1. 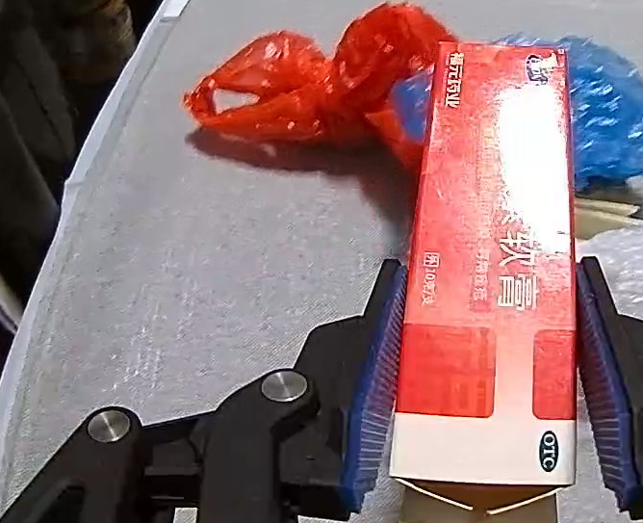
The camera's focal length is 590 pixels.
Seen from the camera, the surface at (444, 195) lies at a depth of 12.2 cm.
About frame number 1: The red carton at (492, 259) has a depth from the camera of 11.3 cm.
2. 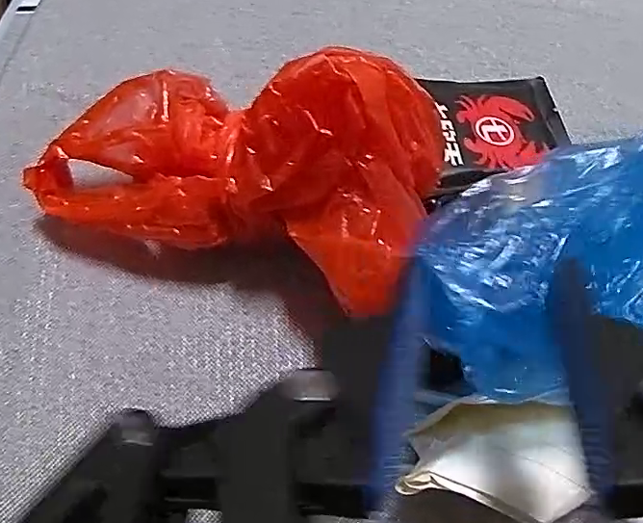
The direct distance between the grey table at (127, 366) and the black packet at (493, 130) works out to 17.8 cm.
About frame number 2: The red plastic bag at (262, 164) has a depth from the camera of 17.1 cm.
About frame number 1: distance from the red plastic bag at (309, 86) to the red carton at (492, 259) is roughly 19.5 cm
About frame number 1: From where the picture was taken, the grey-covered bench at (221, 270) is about 27.0 cm away.
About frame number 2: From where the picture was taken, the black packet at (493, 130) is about 24.6 cm away.
